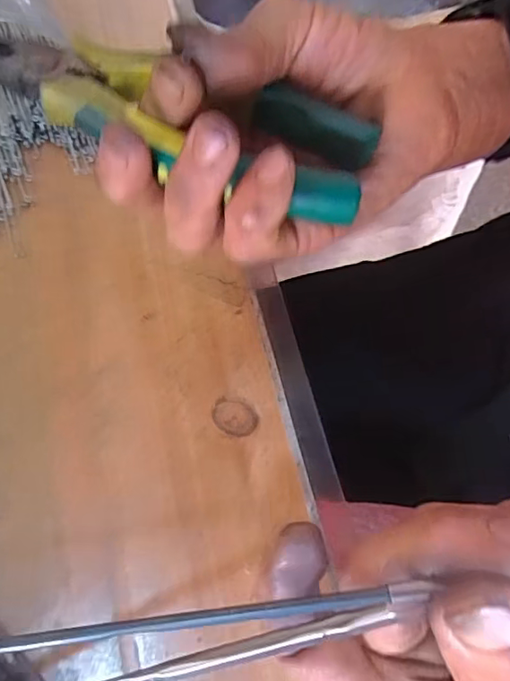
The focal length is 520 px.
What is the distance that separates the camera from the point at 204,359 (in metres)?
0.246

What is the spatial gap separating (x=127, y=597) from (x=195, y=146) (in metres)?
0.174

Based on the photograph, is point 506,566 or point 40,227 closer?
point 506,566

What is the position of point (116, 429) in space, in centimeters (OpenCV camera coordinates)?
(-6.5, 4.1, 22.8)

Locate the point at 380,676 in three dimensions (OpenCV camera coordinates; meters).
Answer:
(0.032, 0.092, 0.149)

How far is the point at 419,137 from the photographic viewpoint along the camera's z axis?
20.2 centimetres

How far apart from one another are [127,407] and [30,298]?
0.074 m

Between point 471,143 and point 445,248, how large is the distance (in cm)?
16.5

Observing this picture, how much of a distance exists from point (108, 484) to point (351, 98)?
180 mm

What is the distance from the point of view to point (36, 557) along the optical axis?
20.5 cm

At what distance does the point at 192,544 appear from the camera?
216 millimetres

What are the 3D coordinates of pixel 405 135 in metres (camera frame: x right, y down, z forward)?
(0.051, -0.073, 0.200)

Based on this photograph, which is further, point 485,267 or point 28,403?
point 485,267

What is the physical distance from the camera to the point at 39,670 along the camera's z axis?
0.190 m

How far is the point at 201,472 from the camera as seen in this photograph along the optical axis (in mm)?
227

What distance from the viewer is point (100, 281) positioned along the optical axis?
0.253 metres

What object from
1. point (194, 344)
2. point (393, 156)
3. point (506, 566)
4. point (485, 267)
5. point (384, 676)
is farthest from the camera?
point (485, 267)

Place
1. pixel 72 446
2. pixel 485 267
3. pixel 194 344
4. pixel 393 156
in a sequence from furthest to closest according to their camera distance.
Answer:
1. pixel 485 267
2. pixel 194 344
3. pixel 72 446
4. pixel 393 156

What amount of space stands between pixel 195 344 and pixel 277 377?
0.041 m

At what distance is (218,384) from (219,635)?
0.104m

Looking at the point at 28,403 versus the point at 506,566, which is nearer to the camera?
the point at 506,566

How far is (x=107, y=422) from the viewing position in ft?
0.750

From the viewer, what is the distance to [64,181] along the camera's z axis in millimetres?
267
